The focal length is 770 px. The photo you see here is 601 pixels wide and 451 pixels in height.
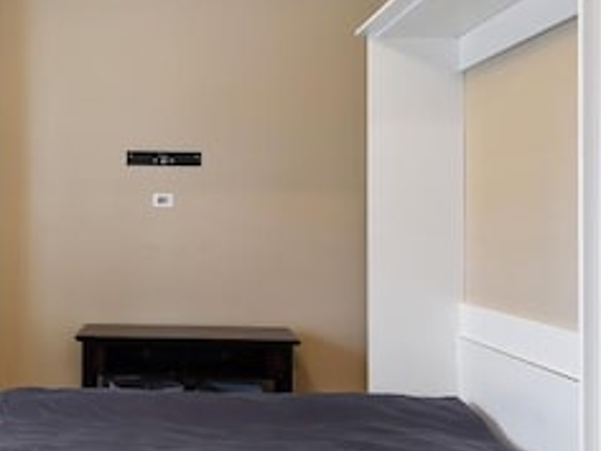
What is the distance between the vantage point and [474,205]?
3.21 m

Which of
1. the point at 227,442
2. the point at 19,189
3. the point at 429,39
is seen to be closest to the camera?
the point at 227,442

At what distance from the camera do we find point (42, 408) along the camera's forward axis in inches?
105

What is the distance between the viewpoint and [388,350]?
327 centimetres

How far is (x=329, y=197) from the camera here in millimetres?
4214

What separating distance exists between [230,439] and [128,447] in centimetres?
35

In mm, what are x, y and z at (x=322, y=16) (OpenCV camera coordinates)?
(89, -1115, 4196)

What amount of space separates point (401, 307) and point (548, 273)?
71 centimetres

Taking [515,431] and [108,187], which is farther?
[108,187]

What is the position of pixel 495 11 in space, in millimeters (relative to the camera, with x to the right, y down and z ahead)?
(636, -741, 2850)

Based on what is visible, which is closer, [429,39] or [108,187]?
[429,39]

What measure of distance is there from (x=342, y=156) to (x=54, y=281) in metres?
1.67

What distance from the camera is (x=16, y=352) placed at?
391 centimetres

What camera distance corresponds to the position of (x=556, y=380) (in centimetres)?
256

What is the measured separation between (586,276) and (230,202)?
267 cm

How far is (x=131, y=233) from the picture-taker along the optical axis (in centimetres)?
403

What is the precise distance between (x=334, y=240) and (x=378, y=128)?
1083 mm

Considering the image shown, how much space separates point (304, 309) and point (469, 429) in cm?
149

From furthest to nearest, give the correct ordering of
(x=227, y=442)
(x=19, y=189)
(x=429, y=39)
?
(x=19, y=189)
(x=429, y=39)
(x=227, y=442)

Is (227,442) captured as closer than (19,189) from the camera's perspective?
Yes

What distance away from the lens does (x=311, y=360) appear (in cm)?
420

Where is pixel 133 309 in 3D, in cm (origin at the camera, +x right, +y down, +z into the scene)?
(-90, 45, 404)

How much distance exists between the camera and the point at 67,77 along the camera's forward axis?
3.96 m
